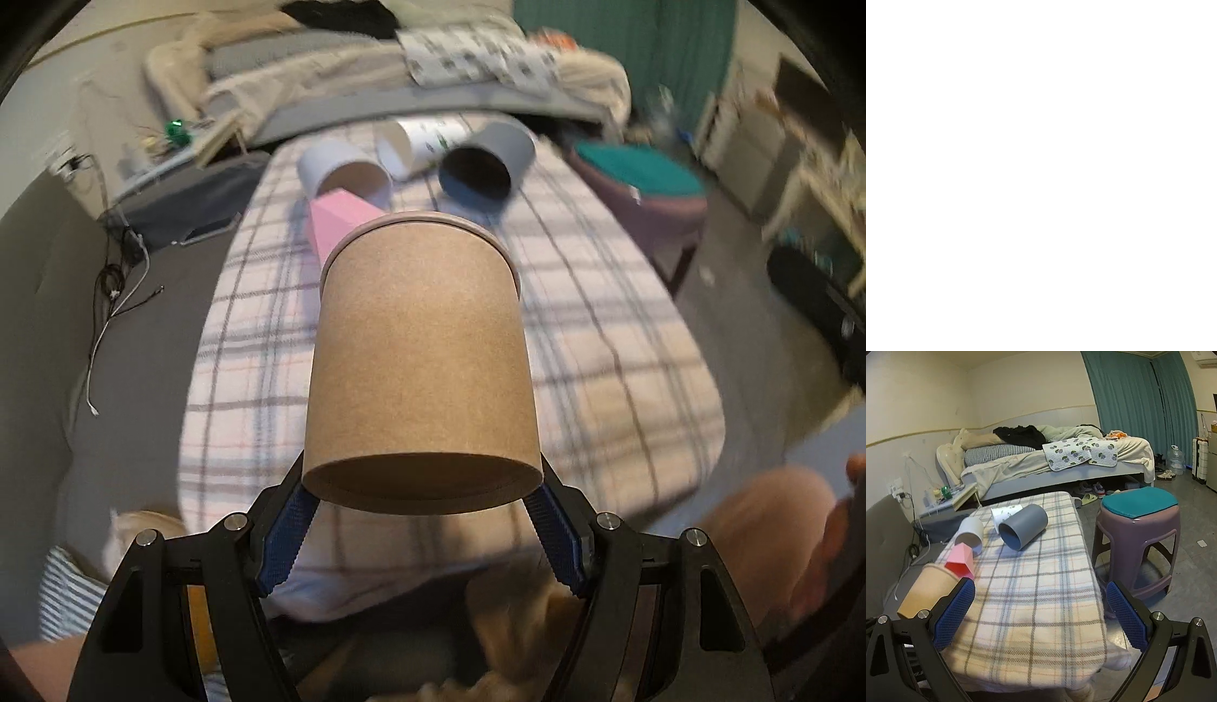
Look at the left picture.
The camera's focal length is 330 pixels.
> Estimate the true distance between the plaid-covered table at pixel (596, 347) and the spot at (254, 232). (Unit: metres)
0.334
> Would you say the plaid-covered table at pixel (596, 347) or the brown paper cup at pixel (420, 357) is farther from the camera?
plaid-covered table
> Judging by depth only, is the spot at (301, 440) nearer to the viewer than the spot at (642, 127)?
Yep
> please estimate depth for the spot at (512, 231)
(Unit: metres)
0.268
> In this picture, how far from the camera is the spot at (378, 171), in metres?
0.242
